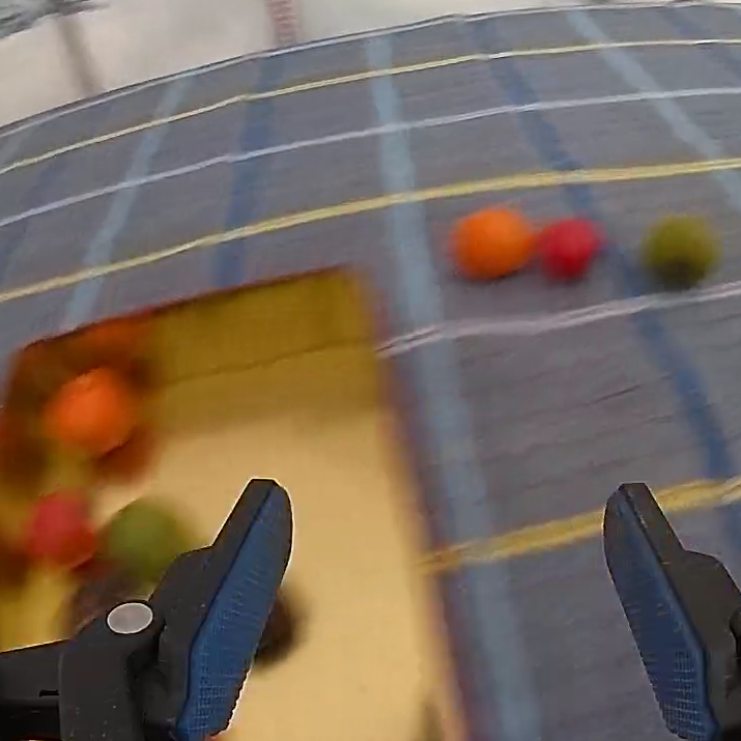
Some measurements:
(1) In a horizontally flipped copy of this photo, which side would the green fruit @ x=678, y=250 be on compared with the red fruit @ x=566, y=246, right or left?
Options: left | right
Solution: left
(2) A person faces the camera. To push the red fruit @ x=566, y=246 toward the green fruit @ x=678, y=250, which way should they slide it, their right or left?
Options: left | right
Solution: left
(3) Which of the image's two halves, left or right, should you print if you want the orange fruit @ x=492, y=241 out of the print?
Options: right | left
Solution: left
